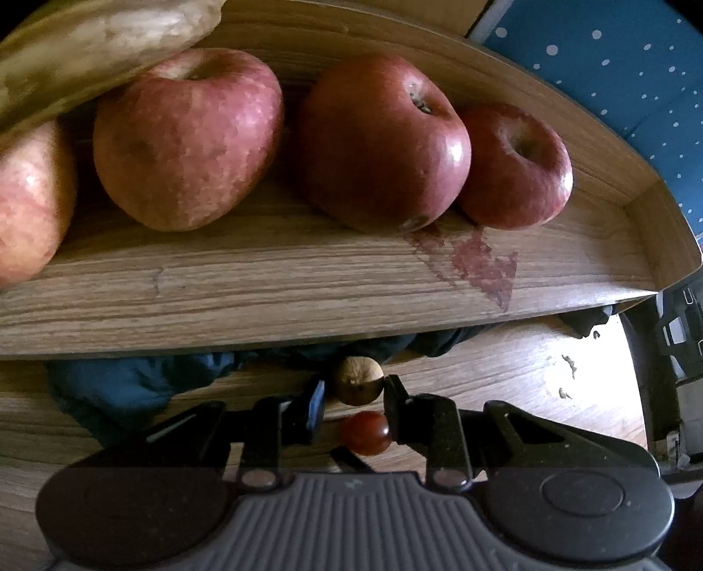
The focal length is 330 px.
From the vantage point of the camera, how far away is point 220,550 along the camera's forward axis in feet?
0.120

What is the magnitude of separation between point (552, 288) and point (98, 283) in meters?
0.218

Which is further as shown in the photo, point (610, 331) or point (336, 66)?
point (610, 331)

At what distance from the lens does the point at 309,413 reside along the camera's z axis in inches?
4.25

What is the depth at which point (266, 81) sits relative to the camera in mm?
77

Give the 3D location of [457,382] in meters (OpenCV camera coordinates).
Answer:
(0.066, 0.050, 0.198)

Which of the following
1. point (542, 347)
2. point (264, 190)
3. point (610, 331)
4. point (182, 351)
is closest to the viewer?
point (182, 351)

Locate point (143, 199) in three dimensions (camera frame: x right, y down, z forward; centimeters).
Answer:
(-6.1, -3.1, 7.6)

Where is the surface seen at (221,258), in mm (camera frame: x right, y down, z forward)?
(-47, -16, 108)

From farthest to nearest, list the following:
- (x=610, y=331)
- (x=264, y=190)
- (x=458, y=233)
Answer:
1. (x=610, y=331)
2. (x=458, y=233)
3. (x=264, y=190)

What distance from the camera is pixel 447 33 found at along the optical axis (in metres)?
0.105

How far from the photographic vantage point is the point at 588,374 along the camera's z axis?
9.58 inches

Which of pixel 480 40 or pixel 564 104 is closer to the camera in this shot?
pixel 480 40

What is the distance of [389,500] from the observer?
0.052 m

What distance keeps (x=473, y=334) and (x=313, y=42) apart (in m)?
0.178

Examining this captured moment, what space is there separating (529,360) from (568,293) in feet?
0.247

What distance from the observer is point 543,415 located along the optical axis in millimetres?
211

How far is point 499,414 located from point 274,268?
3.52 inches

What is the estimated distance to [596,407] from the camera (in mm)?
233

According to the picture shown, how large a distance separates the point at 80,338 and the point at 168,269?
0.042 meters

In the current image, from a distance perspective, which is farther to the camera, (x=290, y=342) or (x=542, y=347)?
(x=542, y=347)

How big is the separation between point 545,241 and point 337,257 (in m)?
0.137

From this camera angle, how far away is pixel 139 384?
0.114 m
